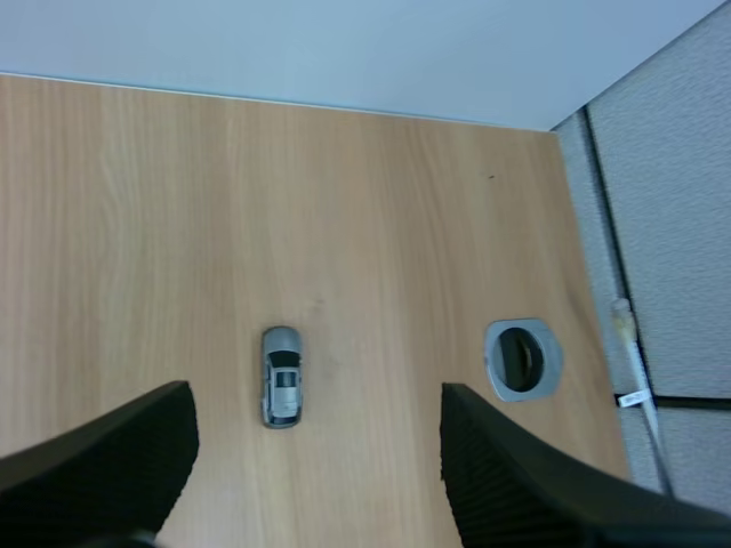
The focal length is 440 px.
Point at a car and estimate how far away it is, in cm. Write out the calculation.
Pixel: (280, 341)
Endpoints: (282, 327), (282, 427)
Apparent size = 427 - 327 = 100 px
Physical size ≈ 6.6 cm
Depth = focal length · physical size / apparent size = 440 · 6.6 / 100 = 29.0 cm
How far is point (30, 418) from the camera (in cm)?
25.6
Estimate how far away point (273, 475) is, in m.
0.296
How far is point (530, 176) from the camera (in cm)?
43.2
